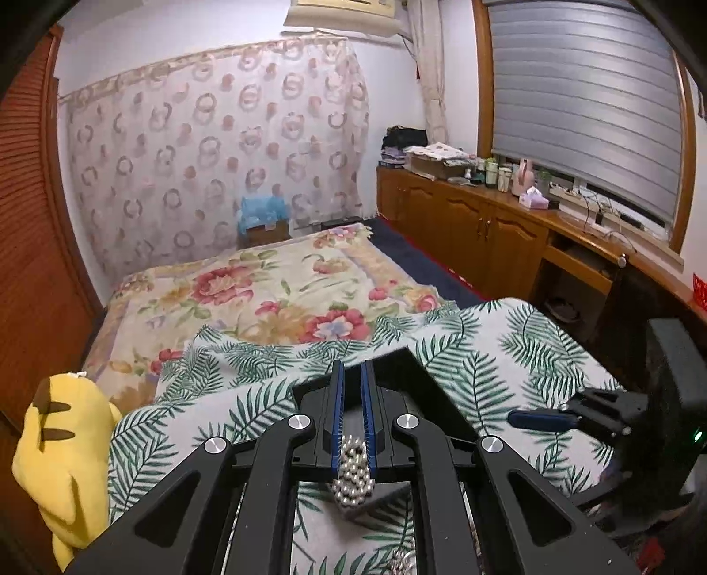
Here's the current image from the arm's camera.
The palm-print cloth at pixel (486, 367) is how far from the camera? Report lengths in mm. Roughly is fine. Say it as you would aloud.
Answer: Three hundred thirteen millimetres.
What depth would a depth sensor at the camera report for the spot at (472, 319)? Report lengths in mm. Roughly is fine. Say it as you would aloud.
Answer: Three hundred ninety-one millimetres.
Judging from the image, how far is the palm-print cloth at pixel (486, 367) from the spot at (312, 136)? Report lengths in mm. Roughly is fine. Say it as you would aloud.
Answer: One thousand nine hundred sixty-three millimetres.
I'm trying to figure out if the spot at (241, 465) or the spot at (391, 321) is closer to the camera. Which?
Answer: The spot at (241, 465).
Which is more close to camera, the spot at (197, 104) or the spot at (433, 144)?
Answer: The spot at (197, 104).
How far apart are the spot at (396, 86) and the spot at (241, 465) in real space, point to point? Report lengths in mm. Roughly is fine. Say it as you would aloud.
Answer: Two thousand four hundred eighty-seven millimetres.
